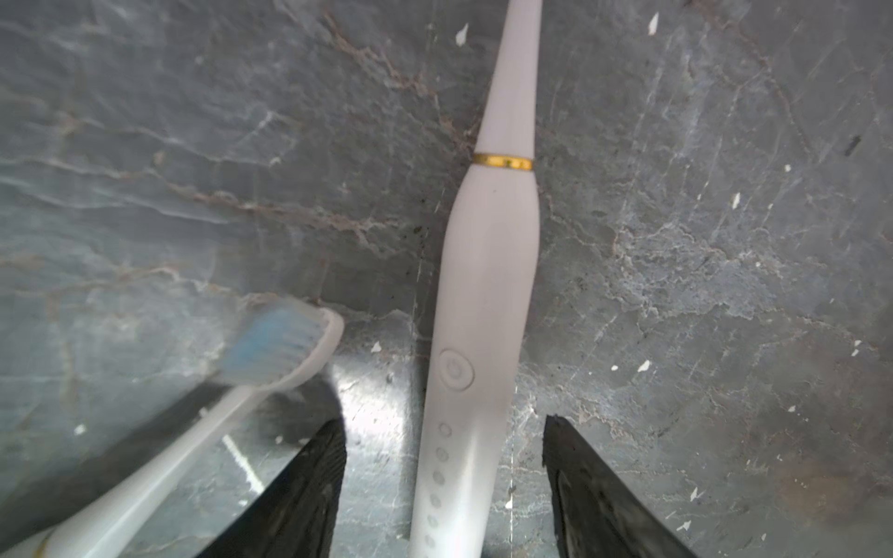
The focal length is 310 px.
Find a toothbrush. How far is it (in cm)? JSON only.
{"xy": [503, 161], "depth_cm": 7.1}
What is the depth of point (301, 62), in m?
0.067
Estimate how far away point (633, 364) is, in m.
0.128
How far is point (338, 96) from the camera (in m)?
0.071
